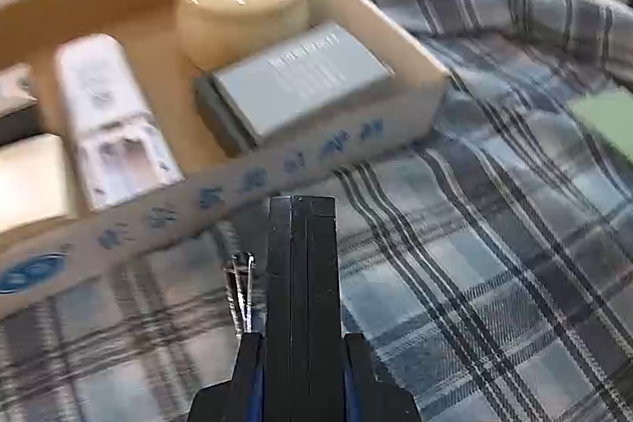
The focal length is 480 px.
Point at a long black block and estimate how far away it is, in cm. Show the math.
Position in the image: (301, 321)
Endpoints: (264, 327), (341, 326)
Span in the image = √((341 − 264)² + (327 − 326)²) = 77 px
True span ≈ 1.7 cm
Distance from the camera = focal length × true span ÷ span in the image = 480 × 1.7 ÷ 77 = 10.6 cm
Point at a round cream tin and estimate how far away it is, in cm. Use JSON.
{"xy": [242, 5], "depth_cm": 21.5}
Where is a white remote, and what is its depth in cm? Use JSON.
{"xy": [112, 115], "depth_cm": 20.5}
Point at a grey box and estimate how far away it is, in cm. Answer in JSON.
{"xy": [303, 83], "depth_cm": 19.6}
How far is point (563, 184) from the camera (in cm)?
22.2
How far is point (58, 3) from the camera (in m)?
0.244
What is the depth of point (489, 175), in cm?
21.5
